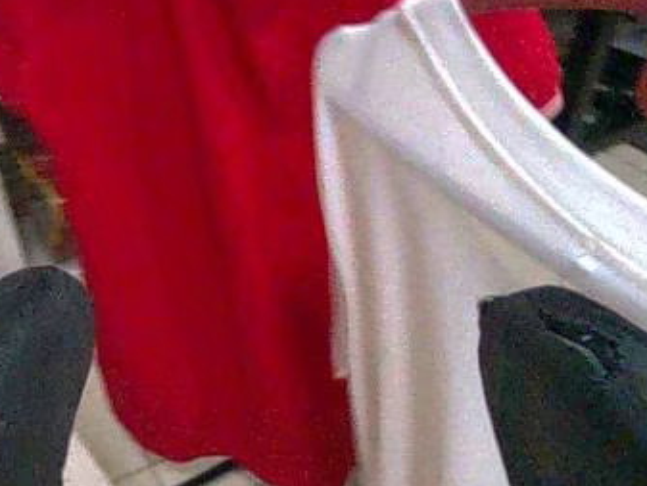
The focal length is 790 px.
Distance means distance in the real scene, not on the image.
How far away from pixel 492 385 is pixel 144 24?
458 mm

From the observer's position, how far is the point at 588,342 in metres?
0.084

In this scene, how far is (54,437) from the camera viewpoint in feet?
0.269

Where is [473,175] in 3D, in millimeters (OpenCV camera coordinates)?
(54, -24, 299)

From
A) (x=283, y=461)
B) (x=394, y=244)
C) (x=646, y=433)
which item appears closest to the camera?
(x=646, y=433)

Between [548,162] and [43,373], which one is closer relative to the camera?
[43,373]

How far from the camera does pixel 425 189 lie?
0.333 meters

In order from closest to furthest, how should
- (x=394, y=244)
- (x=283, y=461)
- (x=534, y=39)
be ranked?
(x=394, y=244) → (x=534, y=39) → (x=283, y=461)

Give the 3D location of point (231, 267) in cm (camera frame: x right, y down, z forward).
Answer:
(-7.4, 2.1, 60.8)

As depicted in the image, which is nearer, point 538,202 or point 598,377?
point 598,377

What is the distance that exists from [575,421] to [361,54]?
269mm

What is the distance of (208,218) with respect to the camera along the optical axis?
58.9cm

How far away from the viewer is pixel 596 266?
0.268 m

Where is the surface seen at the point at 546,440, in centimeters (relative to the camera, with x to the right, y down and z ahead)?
(2.3, 2.1, 8.6)

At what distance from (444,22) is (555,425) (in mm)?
233

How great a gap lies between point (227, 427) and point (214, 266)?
0.240 m

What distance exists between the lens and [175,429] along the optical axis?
2.571ft

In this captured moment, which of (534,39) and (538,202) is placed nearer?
(538,202)

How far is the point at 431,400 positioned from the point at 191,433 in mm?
458

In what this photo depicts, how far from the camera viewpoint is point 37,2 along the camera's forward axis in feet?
1.666

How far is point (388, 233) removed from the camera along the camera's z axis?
37.1 cm

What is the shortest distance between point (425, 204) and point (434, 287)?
0.137ft

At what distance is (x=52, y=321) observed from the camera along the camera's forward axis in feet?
0.278
